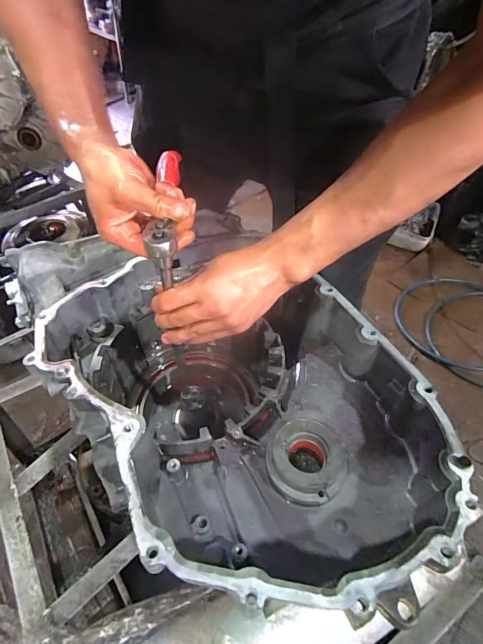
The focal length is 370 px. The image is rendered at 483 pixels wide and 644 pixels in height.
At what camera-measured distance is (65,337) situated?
19.50 inches

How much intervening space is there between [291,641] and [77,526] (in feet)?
2.015

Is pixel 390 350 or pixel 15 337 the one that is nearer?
pixel 390 350

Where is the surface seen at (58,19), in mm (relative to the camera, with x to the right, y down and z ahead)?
(-162, -268, 304)

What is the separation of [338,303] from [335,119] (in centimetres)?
21.5

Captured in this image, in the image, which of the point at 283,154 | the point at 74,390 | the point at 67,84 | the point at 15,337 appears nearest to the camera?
the point at 67,84

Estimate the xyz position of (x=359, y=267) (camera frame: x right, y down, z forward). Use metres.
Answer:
(0.163, -0.077, 0.516)

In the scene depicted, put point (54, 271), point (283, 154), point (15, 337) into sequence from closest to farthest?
point (283, 154) → point (54, 271) → point (15, 337)

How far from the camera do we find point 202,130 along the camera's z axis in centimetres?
46.2

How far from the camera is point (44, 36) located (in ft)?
0.996

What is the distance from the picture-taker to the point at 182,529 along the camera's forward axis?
0.373m

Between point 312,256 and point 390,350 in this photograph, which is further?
point 390,350

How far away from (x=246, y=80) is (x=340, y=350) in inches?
13.70

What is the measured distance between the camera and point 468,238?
55.51 inches

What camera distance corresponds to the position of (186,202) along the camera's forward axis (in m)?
0.331

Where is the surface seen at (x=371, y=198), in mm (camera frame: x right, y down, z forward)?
(111, -107, 318)

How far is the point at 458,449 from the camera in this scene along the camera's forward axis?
0.337m

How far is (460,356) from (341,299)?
0.824 meters

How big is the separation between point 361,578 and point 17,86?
3.509 feet

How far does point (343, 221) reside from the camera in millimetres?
334

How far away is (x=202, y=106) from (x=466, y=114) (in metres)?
0.294

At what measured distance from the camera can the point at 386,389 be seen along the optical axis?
43.0 cm

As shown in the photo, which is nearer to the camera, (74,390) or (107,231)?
(107,231)
